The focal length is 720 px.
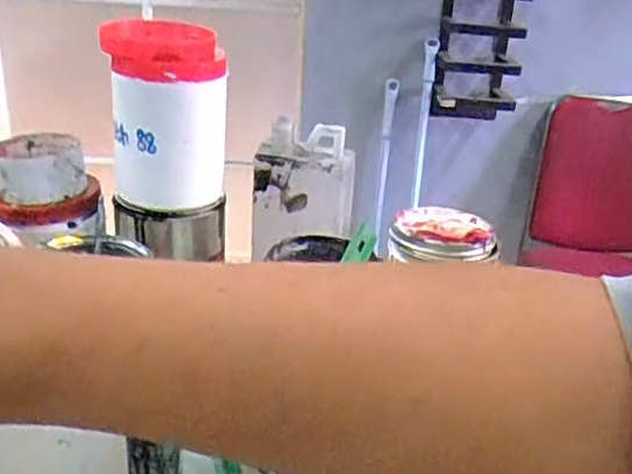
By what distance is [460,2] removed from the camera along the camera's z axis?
5.358 feet

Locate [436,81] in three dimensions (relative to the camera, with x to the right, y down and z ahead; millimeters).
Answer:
(309, -398, 1836)

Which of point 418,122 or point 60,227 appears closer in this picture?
point 60,227

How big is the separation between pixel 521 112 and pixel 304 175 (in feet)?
4.83

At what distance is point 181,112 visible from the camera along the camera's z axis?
2.117 feet

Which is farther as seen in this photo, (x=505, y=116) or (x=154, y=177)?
(x=505, y=116)

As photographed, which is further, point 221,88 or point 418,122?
point 418,122

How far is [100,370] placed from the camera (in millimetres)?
188

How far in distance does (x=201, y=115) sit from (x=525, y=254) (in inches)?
55.80

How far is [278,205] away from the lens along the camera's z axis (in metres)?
0.72

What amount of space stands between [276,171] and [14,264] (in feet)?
1.74

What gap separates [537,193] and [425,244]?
1.94 m

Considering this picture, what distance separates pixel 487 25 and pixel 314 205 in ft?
3.97

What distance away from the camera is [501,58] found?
183.4 cm

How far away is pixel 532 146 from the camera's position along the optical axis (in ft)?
7.24

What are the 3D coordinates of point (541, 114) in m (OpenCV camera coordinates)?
(0.645, -0.351, 2.044)

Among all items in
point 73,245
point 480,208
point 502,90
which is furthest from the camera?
point 480,208

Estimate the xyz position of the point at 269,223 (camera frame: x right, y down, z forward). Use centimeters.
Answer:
(-4.8, -1.4, 73.4)

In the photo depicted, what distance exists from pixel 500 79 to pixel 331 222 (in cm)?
128.0

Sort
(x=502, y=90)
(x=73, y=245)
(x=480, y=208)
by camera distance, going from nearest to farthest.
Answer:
(x=73, y=245), (x=502, y=90), (x=480, y=208)

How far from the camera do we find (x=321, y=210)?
72.8 cm

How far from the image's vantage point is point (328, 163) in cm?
70.0

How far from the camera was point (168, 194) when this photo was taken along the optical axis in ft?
2.30
